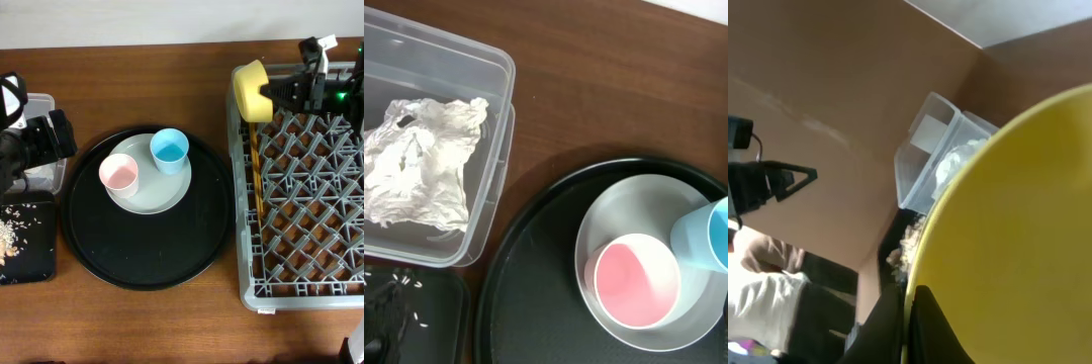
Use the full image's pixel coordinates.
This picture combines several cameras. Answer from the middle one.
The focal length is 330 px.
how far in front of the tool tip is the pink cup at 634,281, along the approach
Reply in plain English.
15.1 cm or so.
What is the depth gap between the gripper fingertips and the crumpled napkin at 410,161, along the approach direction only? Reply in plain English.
Roughly 20.1 cm ahead of the tips.
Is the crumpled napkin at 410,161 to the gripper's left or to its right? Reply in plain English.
I'd say left.
